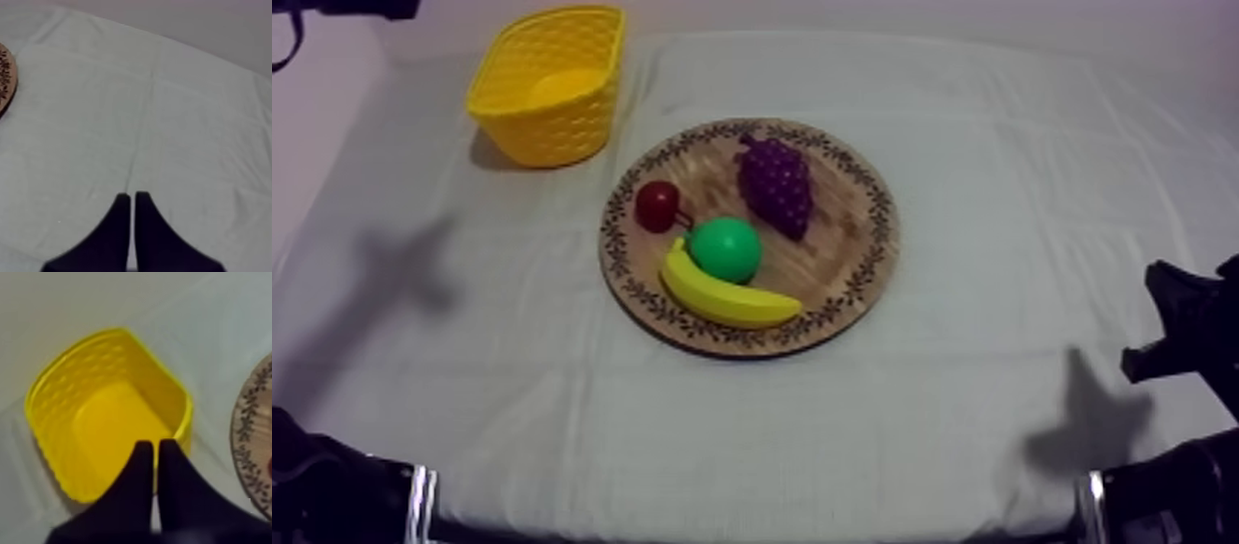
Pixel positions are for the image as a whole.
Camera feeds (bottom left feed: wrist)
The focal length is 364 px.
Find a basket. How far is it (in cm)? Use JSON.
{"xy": [103, 415], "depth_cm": 58.1}
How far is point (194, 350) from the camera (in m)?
0.599
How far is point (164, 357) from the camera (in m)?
0.612
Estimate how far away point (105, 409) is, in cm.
58.7
